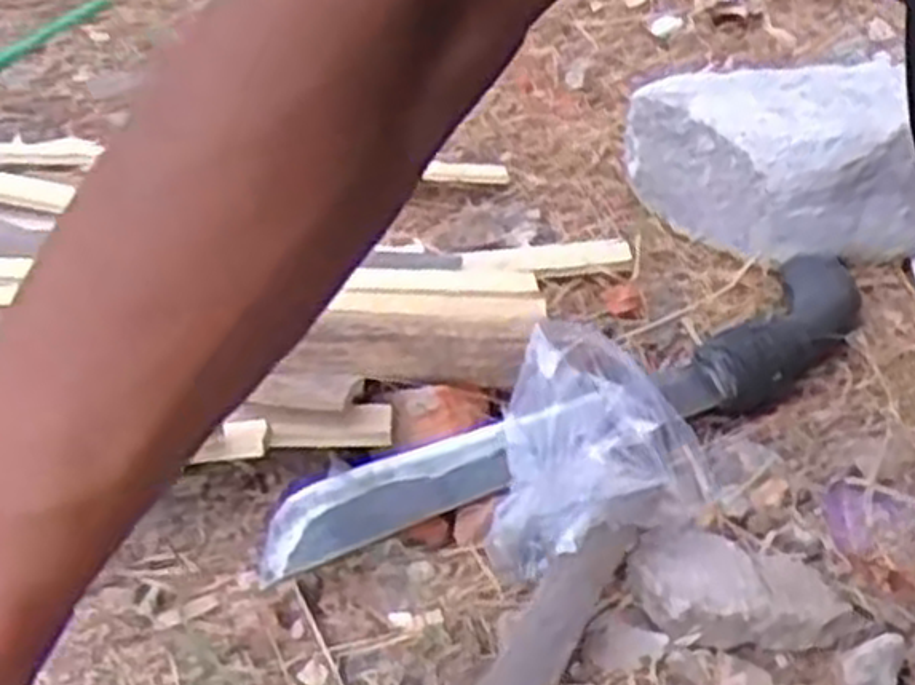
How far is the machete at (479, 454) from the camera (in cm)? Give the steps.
Opposite edges: (261, 563), (858, 297)
True size ≈ 35.1 cm
Size in pixels = √((858 - 261)² + (563 - 297)²) = 654 px
Focal length ≈ 1160 px
Depth = focal length × true size / size in pixels = 1160 × 35.1 / 654 = 62.3 cm
